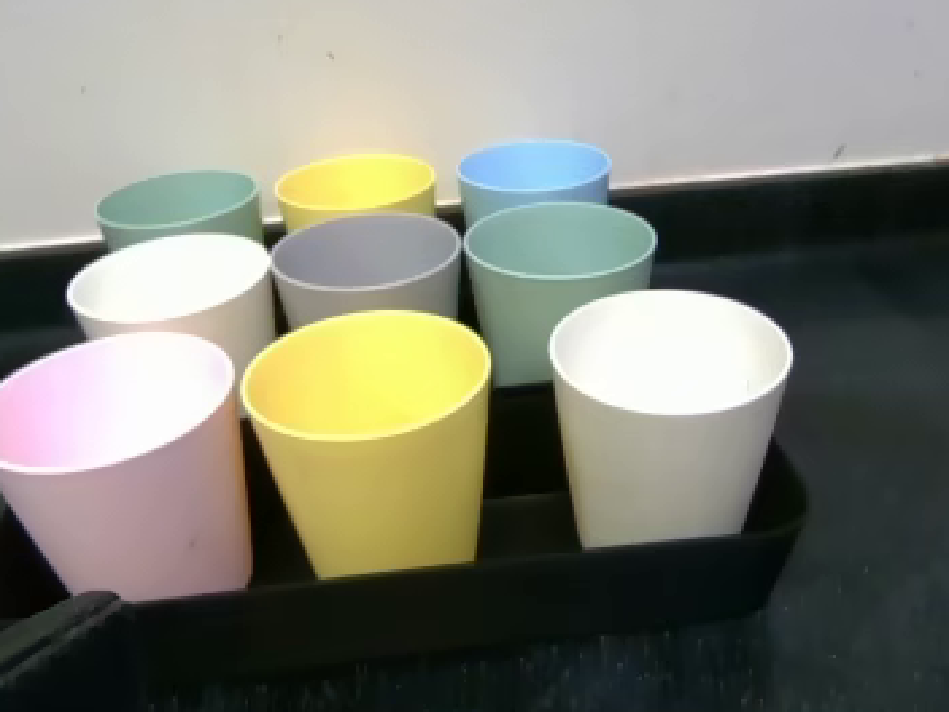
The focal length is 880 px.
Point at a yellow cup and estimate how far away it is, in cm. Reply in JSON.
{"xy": [368, 387], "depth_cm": 29.7}
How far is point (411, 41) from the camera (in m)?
0.431
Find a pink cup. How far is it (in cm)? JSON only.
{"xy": [103, 432], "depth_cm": 28.1}
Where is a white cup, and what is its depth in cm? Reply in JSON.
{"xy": [672, 360], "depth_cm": 29.8}
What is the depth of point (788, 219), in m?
0.505
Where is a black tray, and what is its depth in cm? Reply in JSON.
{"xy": [540, 591], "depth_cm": 27.0}
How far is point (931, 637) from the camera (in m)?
0.279
